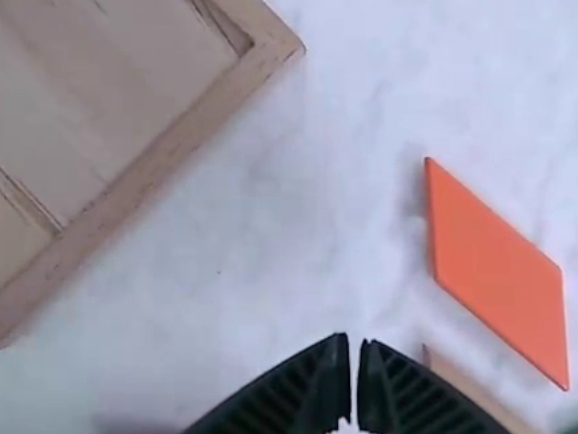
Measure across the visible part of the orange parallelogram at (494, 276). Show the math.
Actual size ≈ 2.6 cm
Opposite edges: (466, 310), (528, 238)
Size in pixels = √((528 - 466)² + (310 - 238)²) = 95 px
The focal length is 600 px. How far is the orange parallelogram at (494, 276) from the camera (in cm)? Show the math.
Depth = focal length × actual size / size in pixels = 600 × 2.6 / 95 = 16.4 cm
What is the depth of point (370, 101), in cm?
17.3
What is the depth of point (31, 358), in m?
0.173
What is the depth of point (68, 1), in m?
0.172
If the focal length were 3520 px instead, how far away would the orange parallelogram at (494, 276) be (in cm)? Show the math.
Depth = focal length × actual size / size in pixels = 3520 × 2.6 / 95 = 96.3 cm
